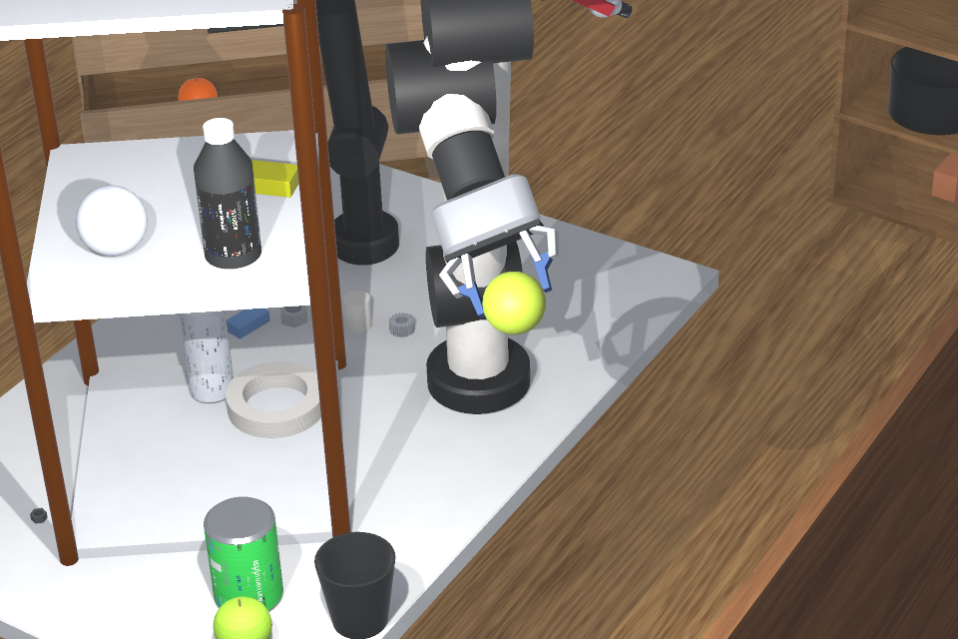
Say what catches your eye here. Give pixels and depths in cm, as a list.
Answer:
- bottle (227, 199): 215.6 cm
- cylinder (357, 312): 265.3 cm

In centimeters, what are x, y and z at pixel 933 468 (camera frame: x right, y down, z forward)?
(52.3, 17.2, 248.0)

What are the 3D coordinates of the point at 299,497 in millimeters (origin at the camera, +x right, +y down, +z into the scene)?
(-199, 198, 2402)

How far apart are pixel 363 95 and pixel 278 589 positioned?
2.269 feet

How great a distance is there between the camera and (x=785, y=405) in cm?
350.7

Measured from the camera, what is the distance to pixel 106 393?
101.02 inches

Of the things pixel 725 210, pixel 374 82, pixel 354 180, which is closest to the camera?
pixel 354 180

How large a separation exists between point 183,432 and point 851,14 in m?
1.745

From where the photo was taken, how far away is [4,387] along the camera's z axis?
3.612 meters

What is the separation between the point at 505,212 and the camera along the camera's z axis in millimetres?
2152

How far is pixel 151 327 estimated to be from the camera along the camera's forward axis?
2695 mm

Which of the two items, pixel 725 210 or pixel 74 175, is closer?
pixel 74 175

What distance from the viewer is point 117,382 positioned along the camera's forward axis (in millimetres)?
2582

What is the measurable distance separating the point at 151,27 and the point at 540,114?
7.677ft

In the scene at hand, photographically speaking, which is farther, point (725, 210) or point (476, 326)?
point (725, 210)

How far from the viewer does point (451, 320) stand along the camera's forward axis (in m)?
2.468

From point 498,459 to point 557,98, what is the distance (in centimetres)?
195.9

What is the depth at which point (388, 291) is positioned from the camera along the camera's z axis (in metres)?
2.744
